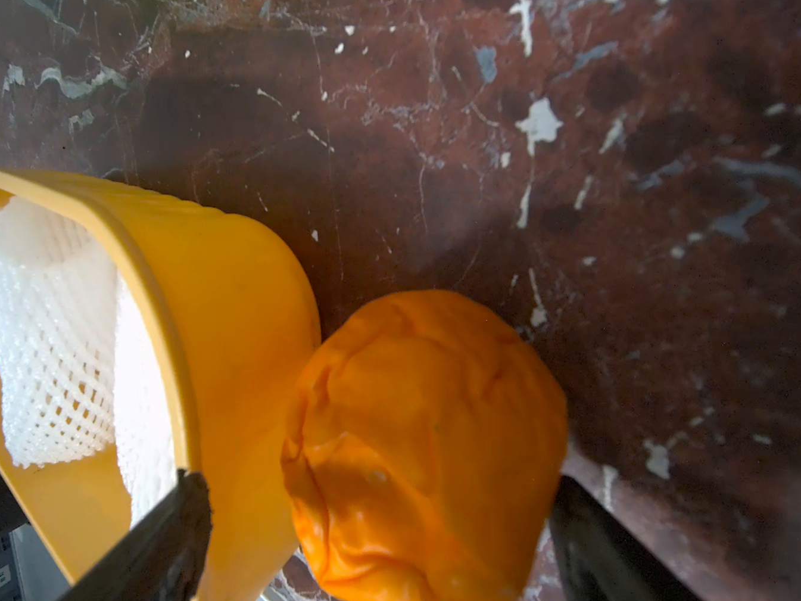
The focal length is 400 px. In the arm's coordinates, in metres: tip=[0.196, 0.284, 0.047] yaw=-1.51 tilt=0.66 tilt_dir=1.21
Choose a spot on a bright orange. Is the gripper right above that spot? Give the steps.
Bright orange: pixel (425, 442)
Spot straight below the gripper: (376, 492)
Error right in the image ≈ 0.016 m
Error up in the image ≈ 0.022 m
Image right, in the arm's axes = (cos(yaw), sin(yaw)) = (cos(-1.51), sin(-1.51)) = (0.061, -0.998)
Image up, in the arm's axes = (-sin(yaw), cos(yaw)) = (0.998, 0.061)
Move = error right × image right + error up × image up = 0.016 × (0.061, -0.998) + 0.022 × (0.998, 0.061) = (0.023, -0.015) m
New position = tip + move = (0.196, 0.284) + (0.023, -0.015) = (0.219, 0.269) m
Length of the move = √(0.023² + (-0.015)²) = 0.027 m
Lined up (within 0.02 m)? 0.027 ≥ 0.02, so no
